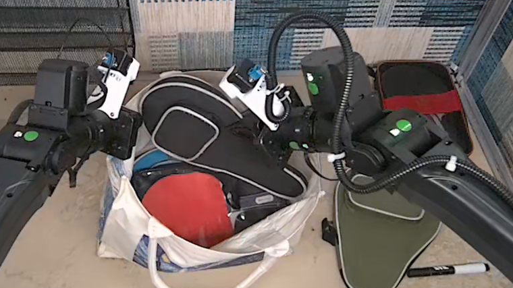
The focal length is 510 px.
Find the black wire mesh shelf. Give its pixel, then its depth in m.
(54, 0), 1.117 m
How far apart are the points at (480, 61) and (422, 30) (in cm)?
16.0
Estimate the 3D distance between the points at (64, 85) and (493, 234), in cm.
47.1
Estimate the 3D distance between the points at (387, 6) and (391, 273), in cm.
58.2
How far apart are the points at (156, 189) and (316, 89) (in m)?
0.419
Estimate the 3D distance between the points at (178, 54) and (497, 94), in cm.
72.9
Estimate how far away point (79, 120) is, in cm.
66.4
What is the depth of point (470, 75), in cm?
124.8
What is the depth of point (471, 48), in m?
1.198
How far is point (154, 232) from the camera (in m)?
0.682
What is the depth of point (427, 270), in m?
0.910
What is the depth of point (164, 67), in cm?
125.7
